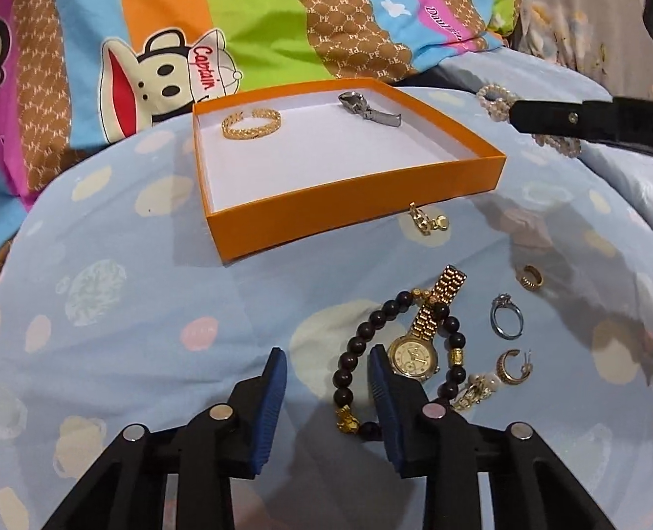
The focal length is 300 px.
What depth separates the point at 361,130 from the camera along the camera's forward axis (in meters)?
0.260

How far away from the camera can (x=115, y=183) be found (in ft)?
0.718

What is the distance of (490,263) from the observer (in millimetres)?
156

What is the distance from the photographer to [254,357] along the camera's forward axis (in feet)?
0.404

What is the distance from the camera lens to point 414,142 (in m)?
0.249

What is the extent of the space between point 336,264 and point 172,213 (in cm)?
12.0

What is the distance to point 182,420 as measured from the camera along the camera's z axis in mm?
103

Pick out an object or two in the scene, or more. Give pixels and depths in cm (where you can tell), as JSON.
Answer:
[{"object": "light blue sheet", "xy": [140, 302], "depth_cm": 14.0}, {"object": "small gold ring", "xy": [531, 278]}, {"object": "open orange box", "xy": [340, 218], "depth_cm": 16.6}, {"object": "dark bead bracelet", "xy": [360, 350]}, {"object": "gold chain bracelet", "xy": [251, 123]}, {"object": "gold watch", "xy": [417, 350], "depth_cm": 12.2}]

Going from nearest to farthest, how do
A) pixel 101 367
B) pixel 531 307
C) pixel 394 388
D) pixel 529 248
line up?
pixel 394 388 → pixel 101 367 → pixel 531 307 → pixel 529 248

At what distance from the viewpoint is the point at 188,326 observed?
0.434ft

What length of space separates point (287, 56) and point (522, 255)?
43.9 centimetres

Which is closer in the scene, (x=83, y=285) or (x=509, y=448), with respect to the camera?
(x=509, y=448)

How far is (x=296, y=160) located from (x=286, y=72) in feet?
0.917

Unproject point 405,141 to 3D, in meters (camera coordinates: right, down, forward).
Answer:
(0.071, -0.111, 0.248)

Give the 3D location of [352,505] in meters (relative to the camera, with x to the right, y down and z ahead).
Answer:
(0.010, 0.088, 0.084)

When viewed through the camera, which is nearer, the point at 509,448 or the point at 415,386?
the point at 509,448

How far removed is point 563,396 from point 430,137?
233 millimetres

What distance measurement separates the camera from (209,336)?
5.08 inches
